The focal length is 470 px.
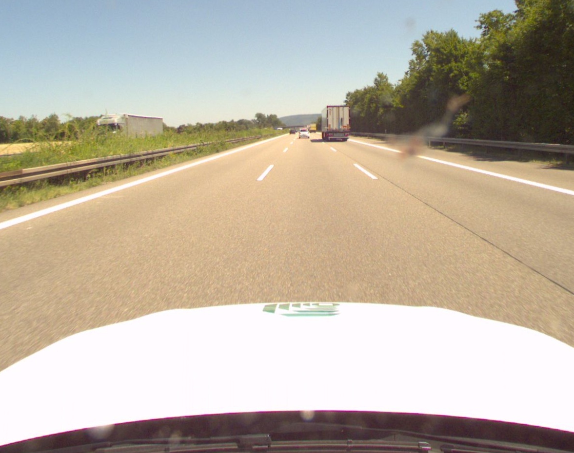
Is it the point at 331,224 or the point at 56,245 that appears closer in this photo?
the point at 56,245

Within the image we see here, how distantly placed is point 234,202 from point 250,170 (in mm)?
7434

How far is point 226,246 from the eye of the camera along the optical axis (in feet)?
20.8

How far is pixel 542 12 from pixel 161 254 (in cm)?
2078

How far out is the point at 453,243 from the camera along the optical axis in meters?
6.25

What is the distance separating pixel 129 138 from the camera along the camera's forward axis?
17873mm

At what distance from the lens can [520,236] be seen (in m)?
6.54

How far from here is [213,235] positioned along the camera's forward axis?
22.8 feet

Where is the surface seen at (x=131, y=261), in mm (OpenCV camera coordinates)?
(-1797, 370, 5721)

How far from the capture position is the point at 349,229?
7.22 m

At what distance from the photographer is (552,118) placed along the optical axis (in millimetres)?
22666

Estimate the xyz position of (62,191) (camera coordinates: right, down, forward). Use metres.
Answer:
(-5.61, -0.90, 11.99)

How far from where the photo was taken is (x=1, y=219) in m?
8.50

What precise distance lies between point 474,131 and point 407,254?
1224 inches

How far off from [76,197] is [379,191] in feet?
23.2

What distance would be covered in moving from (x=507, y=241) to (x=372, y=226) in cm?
192

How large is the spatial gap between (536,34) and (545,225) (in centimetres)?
1801

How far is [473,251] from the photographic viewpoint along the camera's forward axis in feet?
19.0

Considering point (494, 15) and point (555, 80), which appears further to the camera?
point (494, 15)

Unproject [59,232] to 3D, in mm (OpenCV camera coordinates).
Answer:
(-3504, 53, 7539)

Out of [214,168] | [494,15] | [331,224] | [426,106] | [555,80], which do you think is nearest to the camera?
[331,224]

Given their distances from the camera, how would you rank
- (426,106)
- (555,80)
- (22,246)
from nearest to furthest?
(22,246)
(555,80)
(426,106)

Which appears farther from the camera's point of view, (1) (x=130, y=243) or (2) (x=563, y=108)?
(2) (x=563, y=108)
